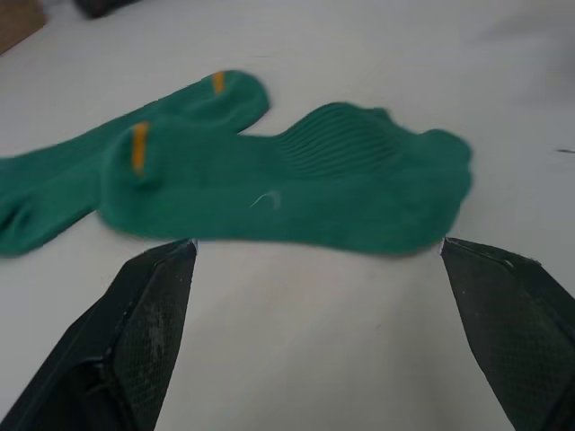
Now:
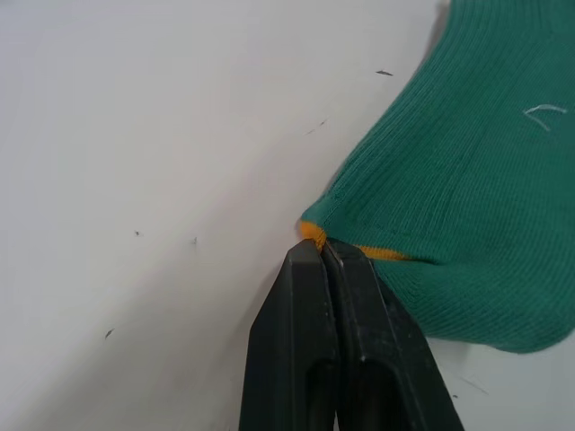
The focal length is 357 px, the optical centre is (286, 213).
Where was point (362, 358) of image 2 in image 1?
on the gripper
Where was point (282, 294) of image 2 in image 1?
on the gripper
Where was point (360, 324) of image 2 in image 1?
on the gripper
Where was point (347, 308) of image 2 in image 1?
on the gripper
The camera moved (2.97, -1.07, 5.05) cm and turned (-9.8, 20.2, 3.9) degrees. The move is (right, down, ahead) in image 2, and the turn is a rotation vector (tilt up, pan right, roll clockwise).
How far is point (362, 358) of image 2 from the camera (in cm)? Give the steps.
In image 1: it moves with the camera, so can't triangulate
Depth ≈ 5.6 cm
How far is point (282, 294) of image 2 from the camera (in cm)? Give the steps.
In image 1: it moves with the camera, so can't triangulate
Depth ≈ 7.1 cm
